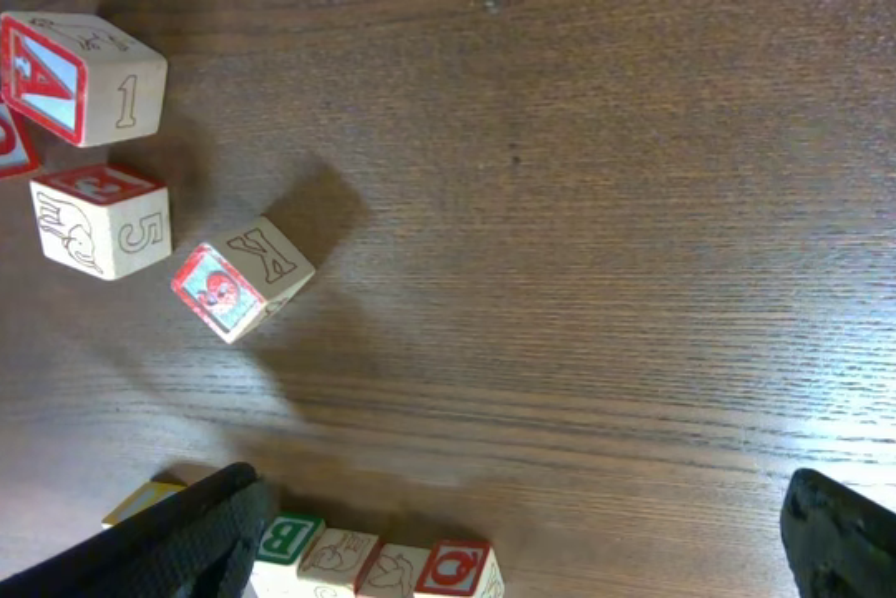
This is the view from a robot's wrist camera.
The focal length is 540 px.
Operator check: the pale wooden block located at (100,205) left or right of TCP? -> left
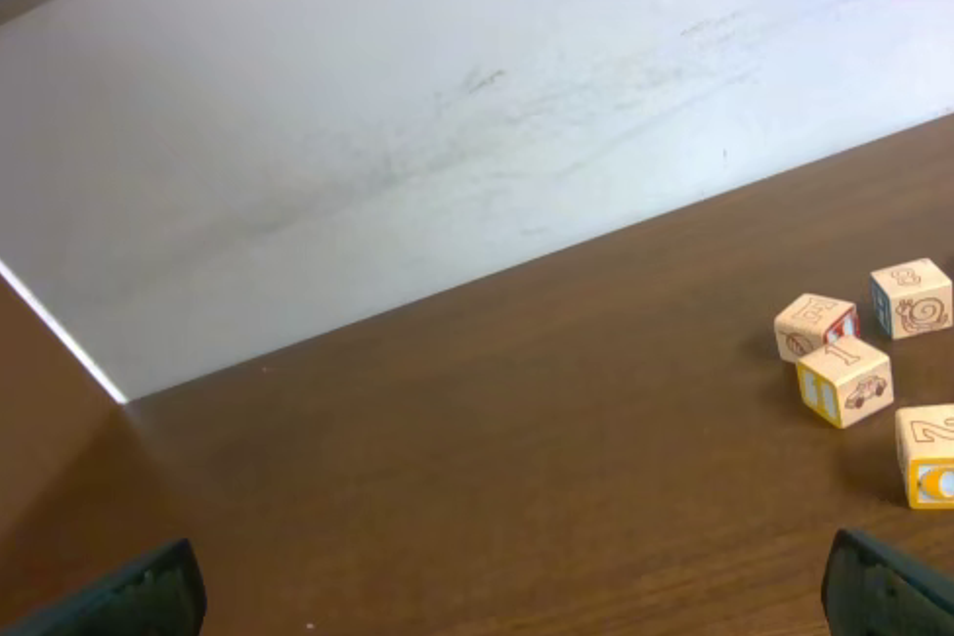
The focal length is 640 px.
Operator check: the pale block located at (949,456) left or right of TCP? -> right
